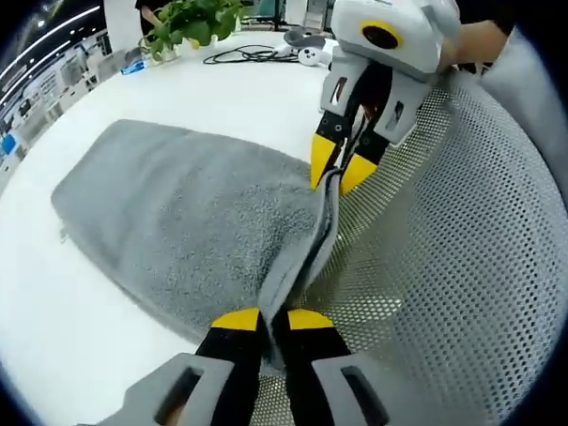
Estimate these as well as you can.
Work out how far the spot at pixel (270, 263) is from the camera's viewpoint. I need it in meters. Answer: 0.132
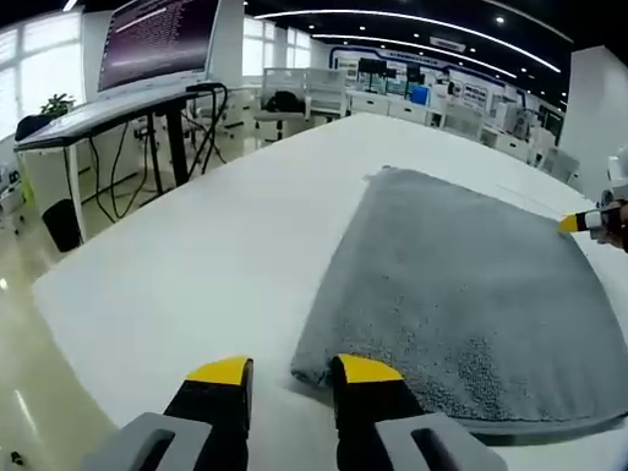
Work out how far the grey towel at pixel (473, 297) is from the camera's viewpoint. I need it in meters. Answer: 0.174
